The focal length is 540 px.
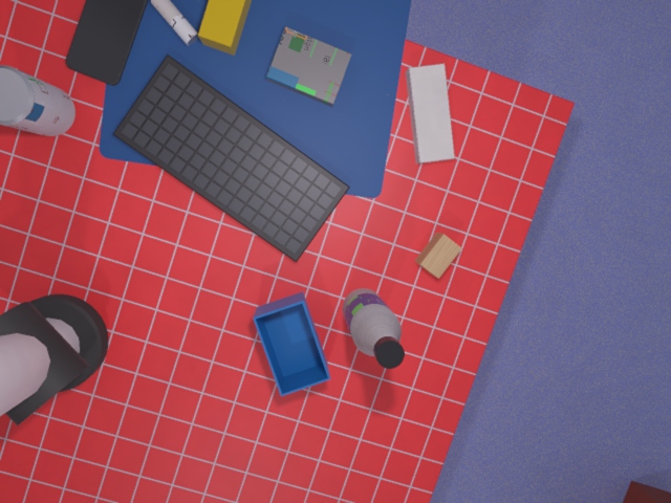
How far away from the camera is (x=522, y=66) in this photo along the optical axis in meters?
1.38

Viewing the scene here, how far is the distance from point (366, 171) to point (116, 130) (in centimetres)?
34.2

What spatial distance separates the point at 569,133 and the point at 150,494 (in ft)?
4.15

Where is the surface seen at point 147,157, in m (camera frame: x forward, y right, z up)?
(0.724, -0.254, 0.127)

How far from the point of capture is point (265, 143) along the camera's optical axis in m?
0.73

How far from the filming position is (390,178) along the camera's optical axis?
76.5 centimetres

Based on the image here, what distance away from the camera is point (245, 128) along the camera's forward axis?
726 millimetres

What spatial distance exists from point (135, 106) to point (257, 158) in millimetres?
174

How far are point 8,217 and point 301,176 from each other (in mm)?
403

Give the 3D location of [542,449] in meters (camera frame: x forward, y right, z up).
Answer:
(1.484, 0.572, -0.546)

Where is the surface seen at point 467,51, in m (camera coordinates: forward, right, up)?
(1.362, 0.334, 0.507)

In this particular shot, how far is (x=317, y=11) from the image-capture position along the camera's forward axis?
0.73 m

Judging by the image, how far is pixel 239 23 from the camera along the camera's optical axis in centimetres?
69.6

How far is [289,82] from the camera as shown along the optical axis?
715mm

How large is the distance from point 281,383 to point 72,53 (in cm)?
52.0

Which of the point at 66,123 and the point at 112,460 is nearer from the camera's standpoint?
the point at 66,123

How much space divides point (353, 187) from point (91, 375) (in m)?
0.46

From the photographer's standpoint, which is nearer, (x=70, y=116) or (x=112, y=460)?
(x=70, y=116)

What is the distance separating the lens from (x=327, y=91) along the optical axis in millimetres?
719

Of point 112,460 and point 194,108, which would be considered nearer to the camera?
point 194,108

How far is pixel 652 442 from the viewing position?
1505 millimetres
